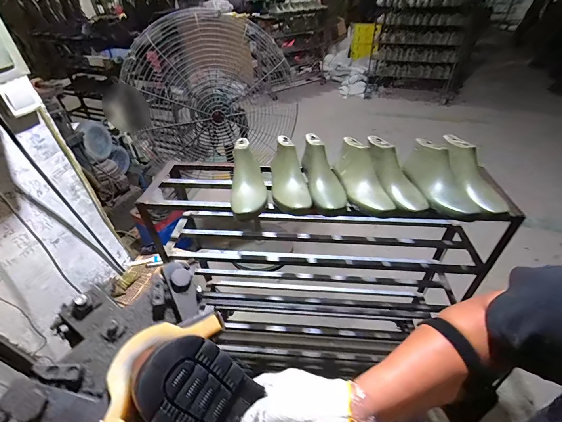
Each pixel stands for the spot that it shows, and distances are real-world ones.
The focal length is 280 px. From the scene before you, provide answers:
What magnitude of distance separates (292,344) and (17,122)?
4.532ft

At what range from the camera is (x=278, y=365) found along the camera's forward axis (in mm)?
1368

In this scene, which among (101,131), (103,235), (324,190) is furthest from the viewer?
(101,131)

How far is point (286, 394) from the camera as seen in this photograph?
1.104 ft

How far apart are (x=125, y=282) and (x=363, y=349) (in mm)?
1178

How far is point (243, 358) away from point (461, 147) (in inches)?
47.94

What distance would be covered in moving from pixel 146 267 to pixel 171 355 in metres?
1.17

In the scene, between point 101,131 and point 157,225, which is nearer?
point 157,225

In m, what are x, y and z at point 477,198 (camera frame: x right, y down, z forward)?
(0.451, -0.029, 0.652)

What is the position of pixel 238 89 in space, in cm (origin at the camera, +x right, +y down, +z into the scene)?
(-18.3, -52.6, 122.6)

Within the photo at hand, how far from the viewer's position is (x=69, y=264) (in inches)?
41.82

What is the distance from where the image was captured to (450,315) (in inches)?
15.62

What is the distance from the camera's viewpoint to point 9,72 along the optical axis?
26.09 inches

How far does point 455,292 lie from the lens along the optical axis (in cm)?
102.9

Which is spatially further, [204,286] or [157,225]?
[157,225]

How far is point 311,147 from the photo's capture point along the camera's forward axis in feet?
2.47

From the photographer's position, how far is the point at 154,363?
27.8cm

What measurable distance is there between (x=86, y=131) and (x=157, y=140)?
486mm

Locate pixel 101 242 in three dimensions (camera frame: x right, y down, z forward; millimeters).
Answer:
(-767, 132, 1211)

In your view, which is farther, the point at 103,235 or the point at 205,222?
the point at 103,235

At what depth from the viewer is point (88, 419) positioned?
1.059 feet

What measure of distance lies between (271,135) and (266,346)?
103.3 cm

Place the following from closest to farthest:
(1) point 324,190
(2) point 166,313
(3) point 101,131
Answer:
(2) point 166,313
(1) point 324,190
(3) point 101,131
